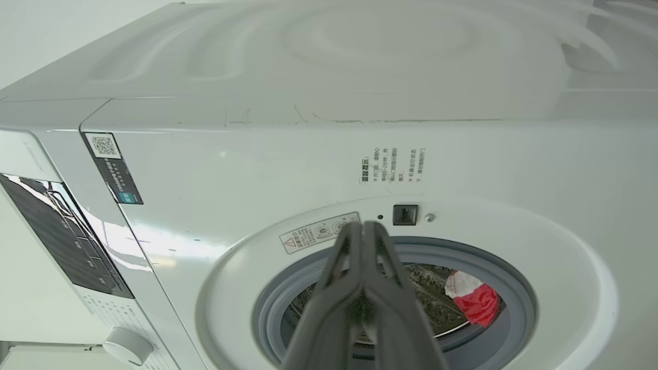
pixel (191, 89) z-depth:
32 cm
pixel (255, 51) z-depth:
41 cm
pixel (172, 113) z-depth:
29 cm
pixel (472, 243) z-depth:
34 cm
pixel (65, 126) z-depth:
28 cm
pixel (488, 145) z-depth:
26 cm
